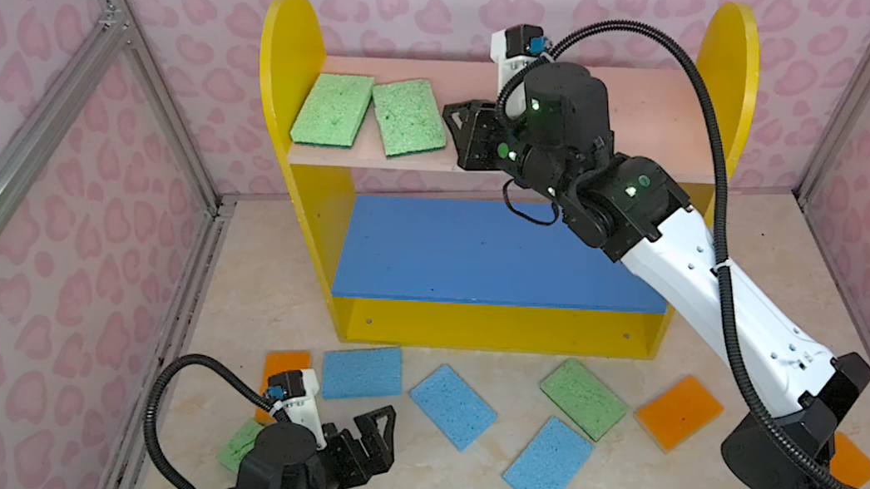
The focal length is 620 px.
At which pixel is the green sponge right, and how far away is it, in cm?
(570, 385), 94.8 cm
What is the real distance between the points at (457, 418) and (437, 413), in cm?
3.3
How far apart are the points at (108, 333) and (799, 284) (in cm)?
114.3
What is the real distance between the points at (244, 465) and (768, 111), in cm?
103.2
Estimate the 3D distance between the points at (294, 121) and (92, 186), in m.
0.412
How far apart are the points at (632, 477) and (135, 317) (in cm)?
82.2
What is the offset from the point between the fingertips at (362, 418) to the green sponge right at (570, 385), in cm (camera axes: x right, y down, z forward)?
28.8, -0.5, 16.6
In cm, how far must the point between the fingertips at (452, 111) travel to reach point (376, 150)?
9.8
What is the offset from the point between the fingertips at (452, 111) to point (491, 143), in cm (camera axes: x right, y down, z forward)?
4.3, 5.2, -8.8
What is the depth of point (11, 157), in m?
0.729
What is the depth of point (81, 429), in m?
0.889
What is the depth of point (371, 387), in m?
0.953
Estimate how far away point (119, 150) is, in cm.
98.0
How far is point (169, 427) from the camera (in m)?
0.946
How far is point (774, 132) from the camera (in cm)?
115.9
